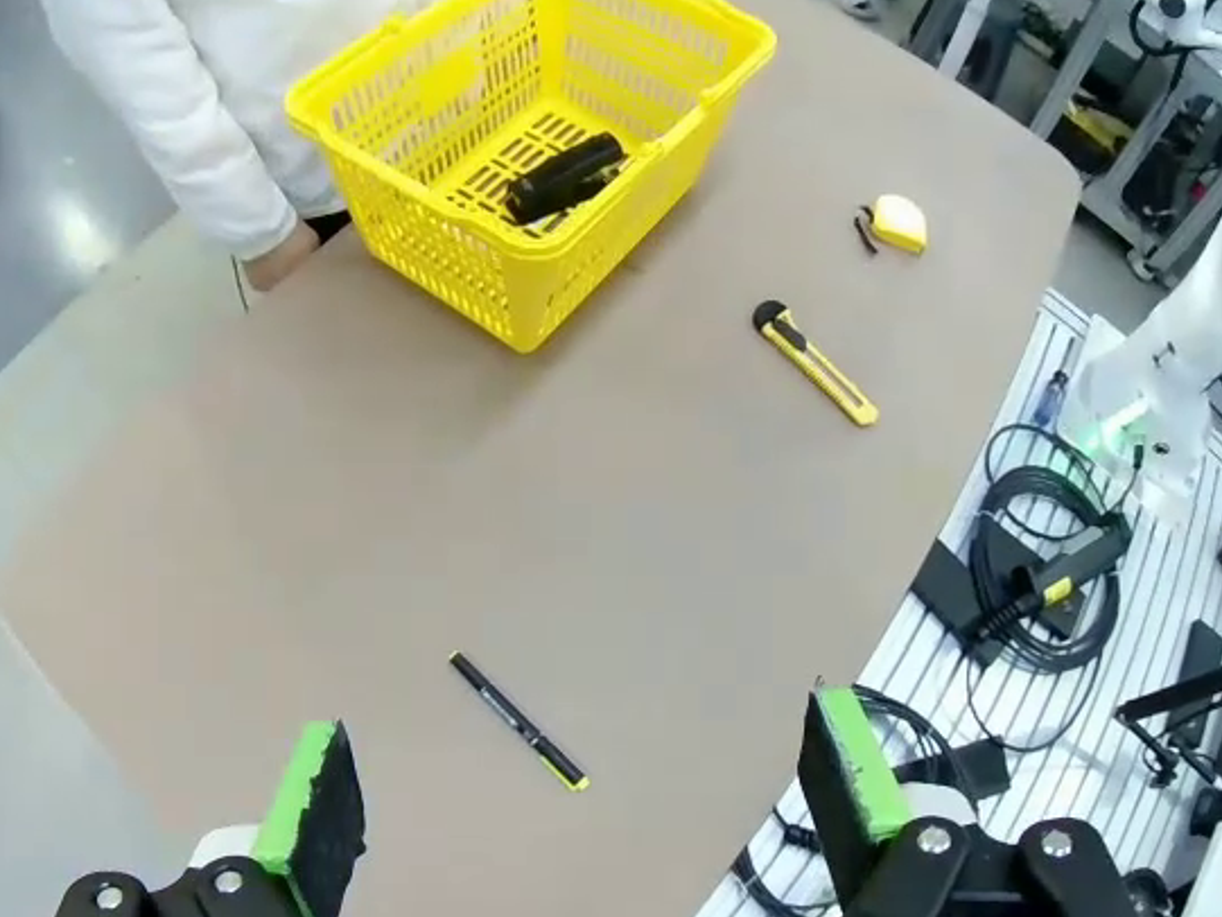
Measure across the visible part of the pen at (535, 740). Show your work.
True span ≈ 13.4 cm
Endpoints: (451, 655), (583, 788)
Apparent span = sqrt((583 - 451)^2 + (788 - 655)^2) = 187 px
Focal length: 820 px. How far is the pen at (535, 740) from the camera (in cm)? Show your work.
Depth = focal length * true span / apparent span = 820 * 13.4 / 187 = 58.8 cm
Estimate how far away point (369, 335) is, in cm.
69.2
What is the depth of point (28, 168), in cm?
200.7
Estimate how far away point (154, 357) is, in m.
1.747
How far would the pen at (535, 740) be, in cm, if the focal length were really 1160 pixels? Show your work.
Depth = focal length * true span / apparent span = 1160 * 13.4 / 187 = 83.1 cm
